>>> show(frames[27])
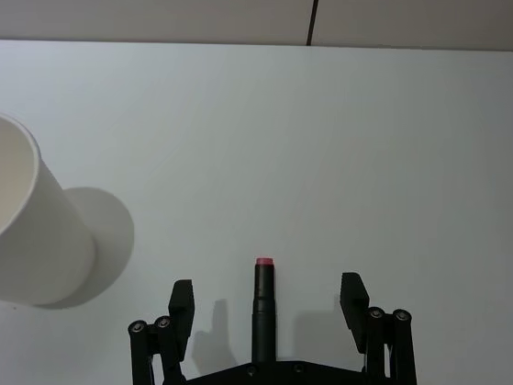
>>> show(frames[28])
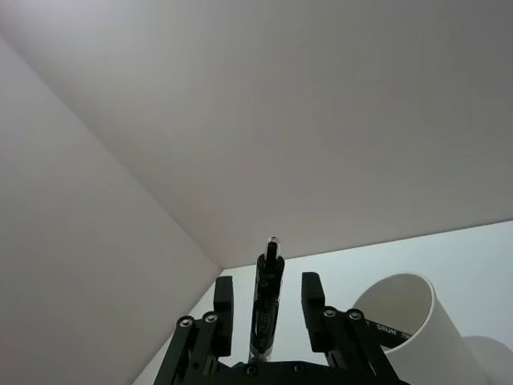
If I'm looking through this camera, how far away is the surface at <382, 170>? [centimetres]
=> 57.4 centimeters
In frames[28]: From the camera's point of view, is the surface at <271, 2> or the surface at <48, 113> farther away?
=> the surface at <48, 113>
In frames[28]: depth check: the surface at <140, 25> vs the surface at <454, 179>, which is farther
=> the surface at <140, 25>
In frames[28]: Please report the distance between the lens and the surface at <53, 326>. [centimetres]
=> 78.8 centimeters
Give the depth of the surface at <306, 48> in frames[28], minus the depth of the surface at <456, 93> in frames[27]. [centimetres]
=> 11.9 centimeters
